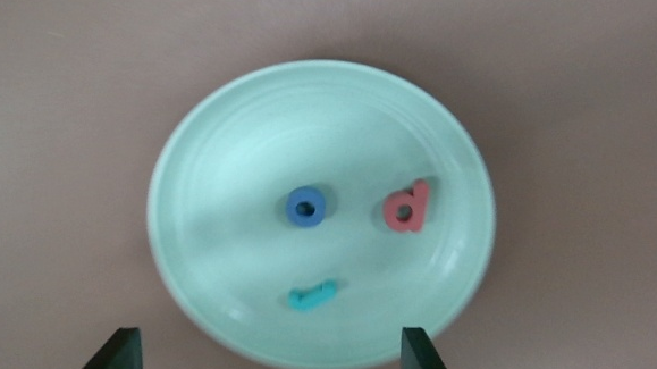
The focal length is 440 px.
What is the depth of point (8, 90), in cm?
25.9
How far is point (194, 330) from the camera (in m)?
0.31
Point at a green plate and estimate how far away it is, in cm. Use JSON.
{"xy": [344, 128], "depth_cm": 25.3}
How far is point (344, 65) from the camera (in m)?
0.22
